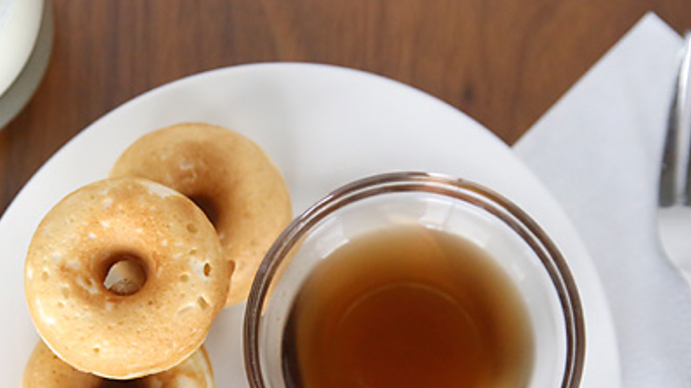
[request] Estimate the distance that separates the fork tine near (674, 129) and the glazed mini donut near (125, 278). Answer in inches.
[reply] ~6.5 inches
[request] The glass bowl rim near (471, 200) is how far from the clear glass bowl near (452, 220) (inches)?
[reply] ~0.5 inches
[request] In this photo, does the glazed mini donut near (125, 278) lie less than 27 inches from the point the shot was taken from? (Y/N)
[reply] Y
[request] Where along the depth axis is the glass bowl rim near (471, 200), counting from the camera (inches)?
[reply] ~15.2 inches
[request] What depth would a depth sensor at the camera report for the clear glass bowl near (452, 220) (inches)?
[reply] ~15.6 inches
